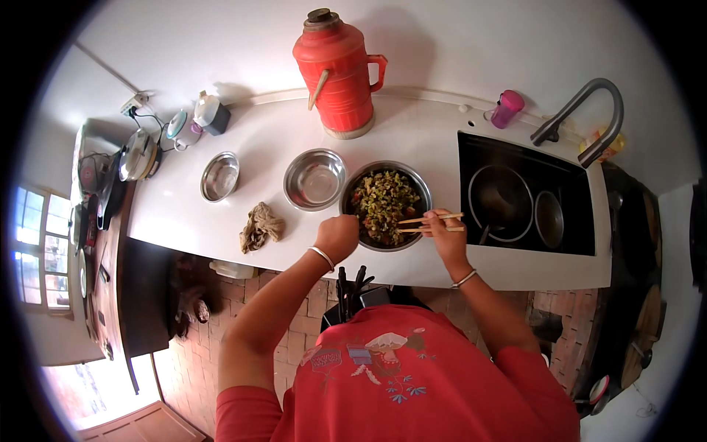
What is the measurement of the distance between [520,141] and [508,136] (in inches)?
2.14

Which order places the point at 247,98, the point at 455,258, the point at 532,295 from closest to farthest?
the point at 455,258 → the point at 247,98 → the point at 532,295

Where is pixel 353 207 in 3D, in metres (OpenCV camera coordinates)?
(-0.023, -0.072, 0.567)

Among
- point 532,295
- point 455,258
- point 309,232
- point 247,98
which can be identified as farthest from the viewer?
point 532,295

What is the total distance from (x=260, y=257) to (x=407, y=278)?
46.2cm

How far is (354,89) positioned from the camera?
0.434 meters

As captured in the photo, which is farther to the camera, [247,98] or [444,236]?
[247,98]

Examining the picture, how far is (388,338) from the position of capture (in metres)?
0.308

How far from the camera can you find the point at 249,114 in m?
0.675

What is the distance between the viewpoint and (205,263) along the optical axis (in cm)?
138.1

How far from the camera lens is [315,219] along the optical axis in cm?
57.2

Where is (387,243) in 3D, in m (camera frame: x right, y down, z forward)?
(0.060, 0.020, 0.540)

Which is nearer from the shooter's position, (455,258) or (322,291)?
(455,258)

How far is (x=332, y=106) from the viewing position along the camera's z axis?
1.584 feet

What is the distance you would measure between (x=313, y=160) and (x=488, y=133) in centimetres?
55.6

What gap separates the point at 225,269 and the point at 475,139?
1.345m

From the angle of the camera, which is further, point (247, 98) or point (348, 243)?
point (247, 98)

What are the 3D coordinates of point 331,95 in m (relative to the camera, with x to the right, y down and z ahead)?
(-0.074, -0.326, 0.450)

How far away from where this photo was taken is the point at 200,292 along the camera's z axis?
1.341m

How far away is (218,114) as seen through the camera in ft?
1.996

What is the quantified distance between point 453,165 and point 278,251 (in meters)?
0.558

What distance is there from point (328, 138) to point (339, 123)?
3.25 inches

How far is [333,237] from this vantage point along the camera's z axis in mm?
389
